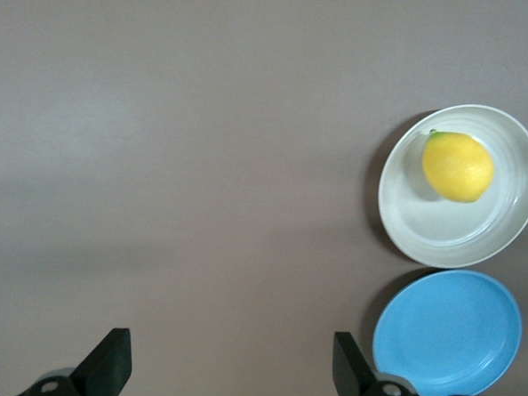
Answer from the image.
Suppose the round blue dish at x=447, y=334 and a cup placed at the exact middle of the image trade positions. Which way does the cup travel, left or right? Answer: right
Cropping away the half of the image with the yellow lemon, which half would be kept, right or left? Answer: left
